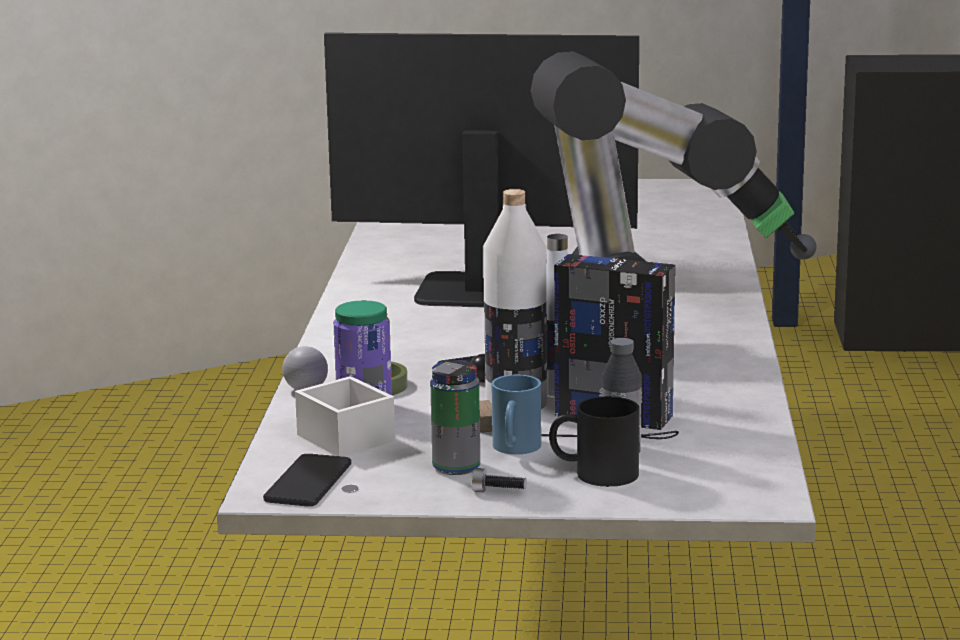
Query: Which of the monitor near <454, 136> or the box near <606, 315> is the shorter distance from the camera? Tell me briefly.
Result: The nearer one is the box.
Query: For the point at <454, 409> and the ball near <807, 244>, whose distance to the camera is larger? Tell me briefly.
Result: the ball near <807, 244>
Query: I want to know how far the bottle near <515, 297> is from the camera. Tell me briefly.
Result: That's 8.7 ft.
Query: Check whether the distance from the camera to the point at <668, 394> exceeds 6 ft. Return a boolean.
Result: True
